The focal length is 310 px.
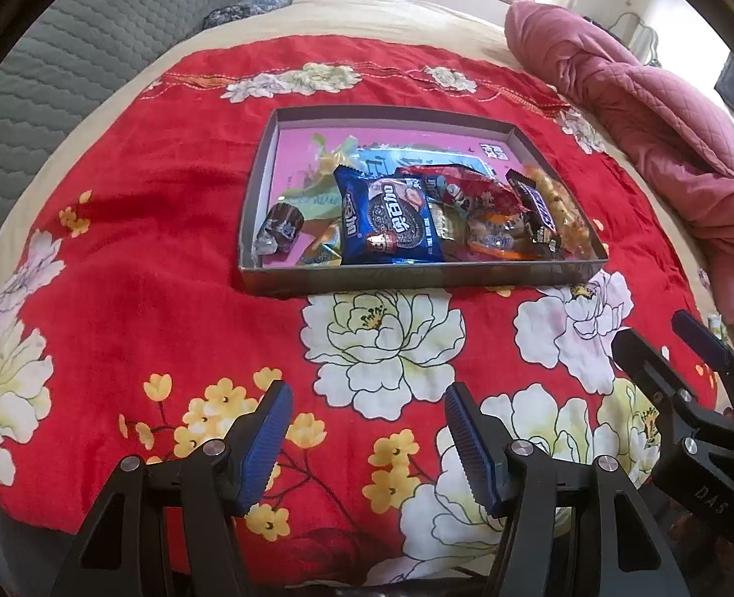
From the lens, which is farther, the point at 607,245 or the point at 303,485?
the point at 607,245

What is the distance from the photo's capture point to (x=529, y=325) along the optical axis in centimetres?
20.4

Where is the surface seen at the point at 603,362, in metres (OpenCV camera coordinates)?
(0.193, 0.051, 0.192)

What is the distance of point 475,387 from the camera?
0.180 meters

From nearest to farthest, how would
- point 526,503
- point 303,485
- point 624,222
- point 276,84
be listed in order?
point 526,503 → point 303,485 → point 624,222 → point 276,84

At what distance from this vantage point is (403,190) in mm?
192

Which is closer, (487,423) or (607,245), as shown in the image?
(487,423)

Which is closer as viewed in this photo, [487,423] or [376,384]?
[487,423]

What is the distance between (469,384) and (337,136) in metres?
0.274

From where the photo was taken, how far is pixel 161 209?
224mm

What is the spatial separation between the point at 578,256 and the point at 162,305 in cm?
33.3

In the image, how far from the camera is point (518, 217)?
0.216 m

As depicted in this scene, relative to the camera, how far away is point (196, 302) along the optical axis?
0.173m

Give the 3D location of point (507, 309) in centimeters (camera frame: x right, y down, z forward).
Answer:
(10.2, 0.7, 20.7)

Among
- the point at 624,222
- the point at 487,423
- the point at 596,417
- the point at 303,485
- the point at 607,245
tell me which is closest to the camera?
the point at 487,423

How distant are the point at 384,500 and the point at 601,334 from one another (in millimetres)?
218

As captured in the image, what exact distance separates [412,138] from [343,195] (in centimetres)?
17.7

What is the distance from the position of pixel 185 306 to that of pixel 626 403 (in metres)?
0.333

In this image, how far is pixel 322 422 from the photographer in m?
0.158

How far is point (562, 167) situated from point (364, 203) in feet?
0.993

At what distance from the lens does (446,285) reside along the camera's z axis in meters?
0.206

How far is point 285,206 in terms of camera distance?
20.4 centimetres

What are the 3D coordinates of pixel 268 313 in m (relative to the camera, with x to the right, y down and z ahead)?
(-0.060, 0.009, 0.181)
